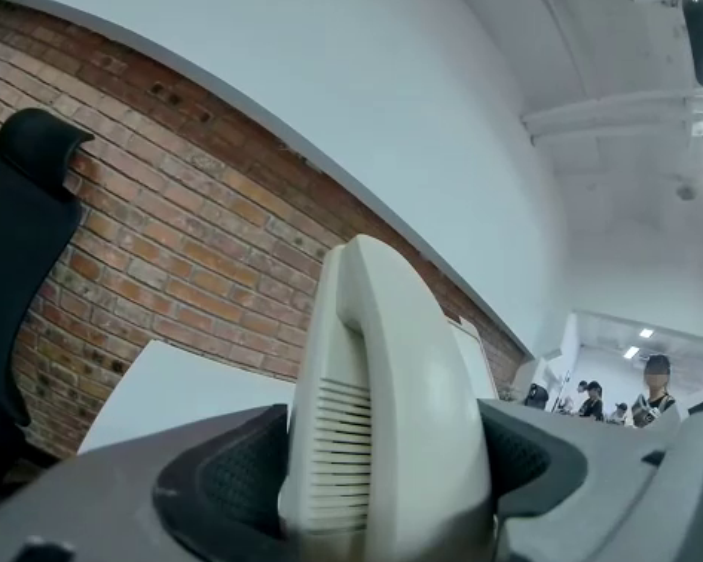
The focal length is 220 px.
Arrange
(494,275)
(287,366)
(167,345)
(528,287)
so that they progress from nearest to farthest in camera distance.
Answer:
1. (167,345)
2. (287,366)
3. (494,275)
4. (528,287)

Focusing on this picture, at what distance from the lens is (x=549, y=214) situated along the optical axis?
159.2cm

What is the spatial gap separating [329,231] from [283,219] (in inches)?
6.37

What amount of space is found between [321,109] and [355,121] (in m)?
0.11

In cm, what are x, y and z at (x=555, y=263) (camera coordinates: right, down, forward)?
(214.6, -21.8, 183.9)

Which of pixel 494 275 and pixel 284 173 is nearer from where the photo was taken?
pixel 284 173

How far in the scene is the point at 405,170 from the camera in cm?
73.2

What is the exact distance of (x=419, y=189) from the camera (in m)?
0.78

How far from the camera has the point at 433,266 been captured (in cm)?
105.5

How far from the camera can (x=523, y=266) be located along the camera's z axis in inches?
53.42

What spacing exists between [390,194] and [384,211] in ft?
0.24

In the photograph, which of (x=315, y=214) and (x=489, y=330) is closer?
(x=315, y=214)

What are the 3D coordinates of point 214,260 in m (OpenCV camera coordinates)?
(-0.397, -0.061, 0.610)

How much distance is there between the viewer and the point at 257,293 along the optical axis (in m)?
0.68

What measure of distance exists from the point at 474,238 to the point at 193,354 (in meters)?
1.21

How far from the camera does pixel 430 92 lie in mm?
751

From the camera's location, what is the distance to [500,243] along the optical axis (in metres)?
1.12
